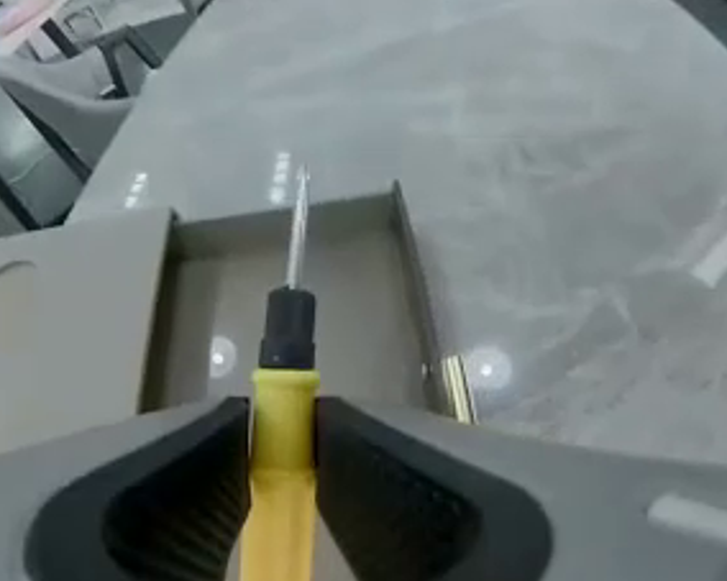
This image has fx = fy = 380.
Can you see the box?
yep
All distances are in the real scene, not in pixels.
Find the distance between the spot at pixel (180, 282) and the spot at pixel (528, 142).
~27 centimetres
